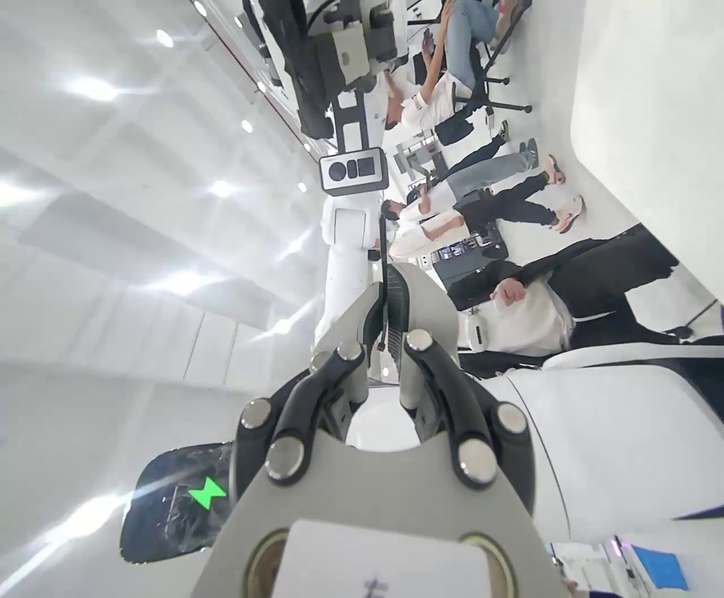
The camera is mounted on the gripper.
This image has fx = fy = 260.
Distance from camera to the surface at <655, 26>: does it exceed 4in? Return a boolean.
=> true
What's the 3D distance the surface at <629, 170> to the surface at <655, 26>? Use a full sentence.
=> As the crow flies, the surface at <629, 170> to the surface at <655, 26> is 146mm.
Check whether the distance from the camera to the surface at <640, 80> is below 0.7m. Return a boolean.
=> true
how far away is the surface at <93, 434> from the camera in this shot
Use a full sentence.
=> The estimated depth of the surface at <93, 434> from the camera is 2978mm.
